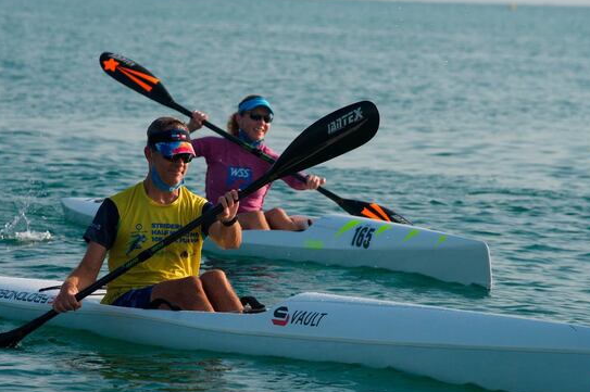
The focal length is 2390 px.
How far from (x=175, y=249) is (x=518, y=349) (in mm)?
2792

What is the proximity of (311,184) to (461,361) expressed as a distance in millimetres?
8299

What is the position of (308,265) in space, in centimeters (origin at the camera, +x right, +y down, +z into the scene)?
(13, 69, 2375)

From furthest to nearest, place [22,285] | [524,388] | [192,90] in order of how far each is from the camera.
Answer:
[192,90] > [22,285] > [524,388]

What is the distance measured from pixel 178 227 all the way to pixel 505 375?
2.61 metres

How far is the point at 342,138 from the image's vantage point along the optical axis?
1692cm

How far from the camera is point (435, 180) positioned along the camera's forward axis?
116ft

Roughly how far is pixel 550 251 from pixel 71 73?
4868 centimetres

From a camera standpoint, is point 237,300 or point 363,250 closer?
point 237,300

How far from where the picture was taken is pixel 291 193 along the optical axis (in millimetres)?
33316

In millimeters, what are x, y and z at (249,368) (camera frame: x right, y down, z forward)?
(-303, 1148, 15876)

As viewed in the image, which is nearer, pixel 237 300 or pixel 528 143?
pixel 237 300

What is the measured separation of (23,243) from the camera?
79.9 feet

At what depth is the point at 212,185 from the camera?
2370cm

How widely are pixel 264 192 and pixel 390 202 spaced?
695 centimetres

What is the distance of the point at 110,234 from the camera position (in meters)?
15.7

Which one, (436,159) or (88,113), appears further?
(88,113)

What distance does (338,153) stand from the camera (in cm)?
1738

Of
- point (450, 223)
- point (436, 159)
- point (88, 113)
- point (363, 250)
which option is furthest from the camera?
point (88, 113)

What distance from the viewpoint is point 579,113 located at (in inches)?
2377

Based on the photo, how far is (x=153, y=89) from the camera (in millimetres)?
23847

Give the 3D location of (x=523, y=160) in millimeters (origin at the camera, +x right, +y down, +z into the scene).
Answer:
(3955, -621, 41485)

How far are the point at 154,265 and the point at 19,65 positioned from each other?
6028 centimetres
